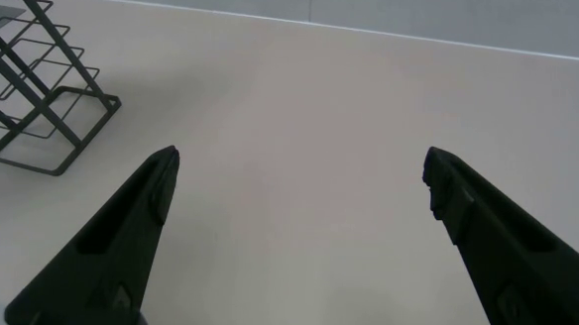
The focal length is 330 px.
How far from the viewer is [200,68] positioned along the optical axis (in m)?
0.525

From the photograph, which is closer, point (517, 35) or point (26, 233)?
point (26, 233)

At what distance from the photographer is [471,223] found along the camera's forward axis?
9.5 centimetres

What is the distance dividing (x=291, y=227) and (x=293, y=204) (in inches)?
1.14

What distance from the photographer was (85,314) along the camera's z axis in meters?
0.058

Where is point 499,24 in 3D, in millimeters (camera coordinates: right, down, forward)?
(334, -221, 522)

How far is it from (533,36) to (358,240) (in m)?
0.454

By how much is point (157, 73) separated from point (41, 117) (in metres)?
0.175

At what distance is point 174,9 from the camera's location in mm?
630

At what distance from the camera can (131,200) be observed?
8.9 centimetres

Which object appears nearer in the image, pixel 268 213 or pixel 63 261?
pixel 63 261

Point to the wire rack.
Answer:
[34, 104]

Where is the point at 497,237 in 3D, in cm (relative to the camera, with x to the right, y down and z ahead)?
(5.2, 1.9, 8.2)

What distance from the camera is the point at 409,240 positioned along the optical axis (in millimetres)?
359

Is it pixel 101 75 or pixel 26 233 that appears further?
pixel 101 75

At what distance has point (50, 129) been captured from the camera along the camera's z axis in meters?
0.437

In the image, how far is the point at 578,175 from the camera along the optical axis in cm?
40.8

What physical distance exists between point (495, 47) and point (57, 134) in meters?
0.689
